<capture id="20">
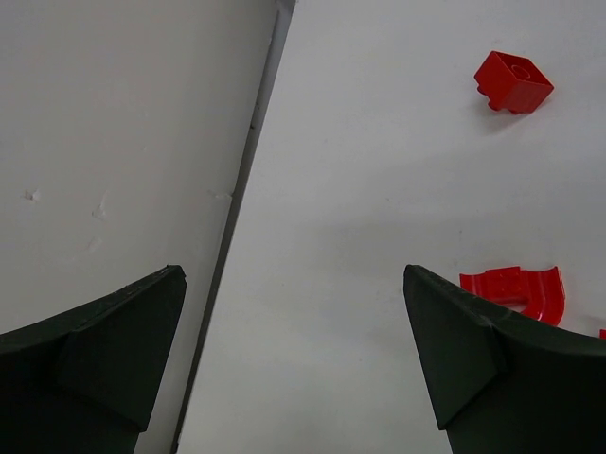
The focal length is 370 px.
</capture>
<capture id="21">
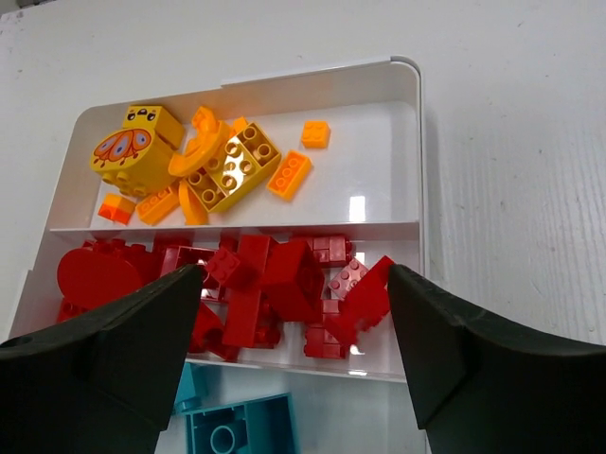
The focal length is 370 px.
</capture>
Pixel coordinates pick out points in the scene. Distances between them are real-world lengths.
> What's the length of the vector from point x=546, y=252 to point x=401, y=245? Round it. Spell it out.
eight centimetres
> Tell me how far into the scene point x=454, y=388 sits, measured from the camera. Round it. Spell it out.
eight centimetres
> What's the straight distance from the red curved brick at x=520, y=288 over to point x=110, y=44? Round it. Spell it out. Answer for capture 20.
forty-four centimetres
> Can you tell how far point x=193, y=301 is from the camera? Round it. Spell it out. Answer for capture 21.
fourteen centimetres
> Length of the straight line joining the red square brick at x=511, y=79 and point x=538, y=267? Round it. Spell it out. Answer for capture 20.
eleven centimetres
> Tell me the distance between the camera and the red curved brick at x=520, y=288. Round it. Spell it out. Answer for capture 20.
nineteen centimetres
